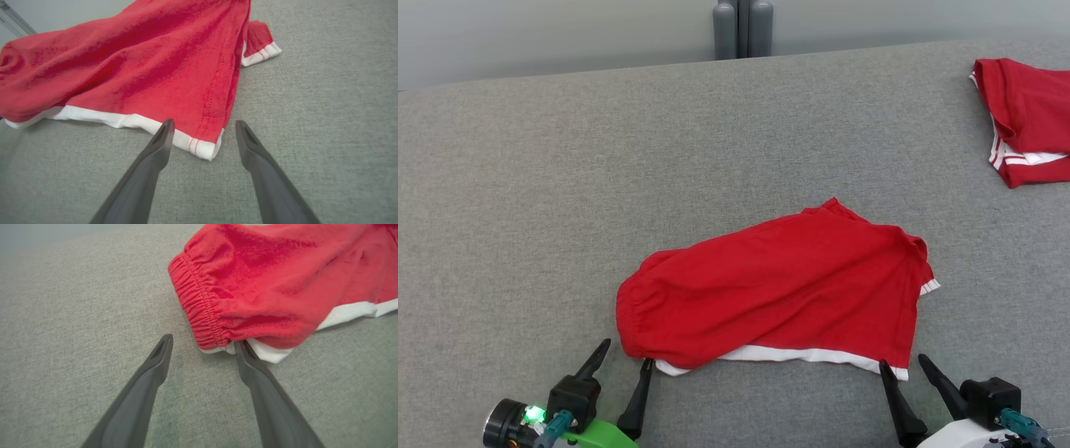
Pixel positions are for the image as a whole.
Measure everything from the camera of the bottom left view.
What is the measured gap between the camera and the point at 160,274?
17.6 centimetres

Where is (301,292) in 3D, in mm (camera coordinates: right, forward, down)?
(76, 111, -29)

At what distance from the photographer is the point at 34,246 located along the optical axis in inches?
10.59

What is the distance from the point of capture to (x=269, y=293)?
0.340ft

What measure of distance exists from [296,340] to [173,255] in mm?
176

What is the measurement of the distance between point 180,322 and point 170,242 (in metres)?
0.161

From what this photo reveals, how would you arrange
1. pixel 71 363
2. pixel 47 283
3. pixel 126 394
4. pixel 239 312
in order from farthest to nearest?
pixel 47 283
pixel 71 363
pixel 239 312
pixel 126 394

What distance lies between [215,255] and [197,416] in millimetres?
112

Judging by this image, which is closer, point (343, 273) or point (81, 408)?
point (81, 408)

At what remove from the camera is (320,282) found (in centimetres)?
12.3

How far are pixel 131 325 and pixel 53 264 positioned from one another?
184mm

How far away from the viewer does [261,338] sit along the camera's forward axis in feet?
0.348

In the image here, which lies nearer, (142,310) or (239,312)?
(239,312)

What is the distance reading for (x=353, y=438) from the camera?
9.7cm

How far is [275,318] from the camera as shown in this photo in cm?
9.9

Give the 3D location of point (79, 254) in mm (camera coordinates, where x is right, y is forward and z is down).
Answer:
(-177, 218, -115)

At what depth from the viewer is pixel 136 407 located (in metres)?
0.061

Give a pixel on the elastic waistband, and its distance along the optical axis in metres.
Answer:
[199,305], 0.099 metres
